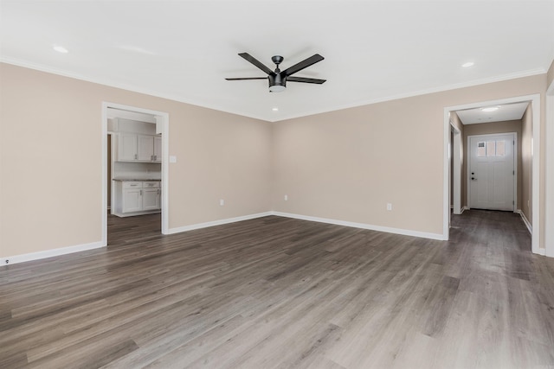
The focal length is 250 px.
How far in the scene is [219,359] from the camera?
1.47 metres

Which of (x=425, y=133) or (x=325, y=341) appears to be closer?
(x=325, y=341)

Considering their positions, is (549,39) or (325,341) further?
(549,39)

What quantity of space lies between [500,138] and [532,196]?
14.3ft

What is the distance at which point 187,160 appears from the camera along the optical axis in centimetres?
470

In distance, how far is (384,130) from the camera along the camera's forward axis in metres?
4.55

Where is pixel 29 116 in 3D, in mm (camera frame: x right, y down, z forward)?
(-3050, -844, 3117)

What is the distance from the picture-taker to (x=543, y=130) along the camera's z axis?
10.8 feet

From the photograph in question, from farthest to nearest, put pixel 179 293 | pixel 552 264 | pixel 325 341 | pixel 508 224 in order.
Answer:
pixel 508 224 > pixel 552 264 > pixel 179 293 > pixel 325 341

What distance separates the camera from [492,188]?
6926 mm

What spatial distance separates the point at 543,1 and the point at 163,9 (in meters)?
3.00

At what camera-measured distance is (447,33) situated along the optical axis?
242cm

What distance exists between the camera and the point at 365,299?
2174 mm

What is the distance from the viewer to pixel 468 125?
7.22 metres

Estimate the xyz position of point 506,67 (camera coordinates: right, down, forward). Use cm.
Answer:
(293, -149, 322)

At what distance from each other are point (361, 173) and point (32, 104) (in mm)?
5037

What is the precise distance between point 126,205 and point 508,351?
269 inches

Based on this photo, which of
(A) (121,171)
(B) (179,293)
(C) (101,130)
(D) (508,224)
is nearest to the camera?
(B) (179,293)

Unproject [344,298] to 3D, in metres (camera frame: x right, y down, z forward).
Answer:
(0.58, 0.99, 2.19)

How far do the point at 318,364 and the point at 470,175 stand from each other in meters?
8.01

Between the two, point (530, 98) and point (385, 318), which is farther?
point (530, 98)

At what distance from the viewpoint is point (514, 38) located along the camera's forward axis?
2.51m

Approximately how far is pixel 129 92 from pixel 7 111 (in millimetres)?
1416
